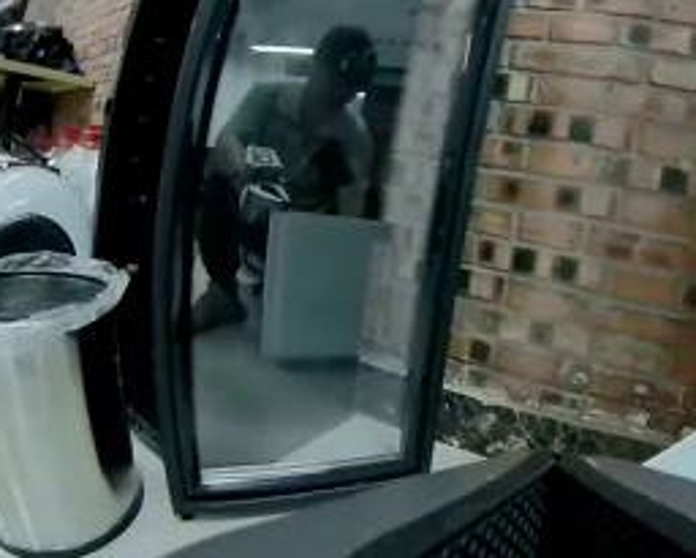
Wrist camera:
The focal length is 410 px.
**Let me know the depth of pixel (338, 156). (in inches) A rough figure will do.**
~21 inches.

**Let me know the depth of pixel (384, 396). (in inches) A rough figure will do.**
~25 inches.

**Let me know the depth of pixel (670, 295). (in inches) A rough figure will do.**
~20 inches.

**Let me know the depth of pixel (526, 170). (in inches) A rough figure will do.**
~25 inches.

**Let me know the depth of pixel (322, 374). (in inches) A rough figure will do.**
~24 inches.

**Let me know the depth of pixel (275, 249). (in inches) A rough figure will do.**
~22 inches.

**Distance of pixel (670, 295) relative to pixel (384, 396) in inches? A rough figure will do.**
~19 inches.

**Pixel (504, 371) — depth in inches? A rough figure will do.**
~28 inches.

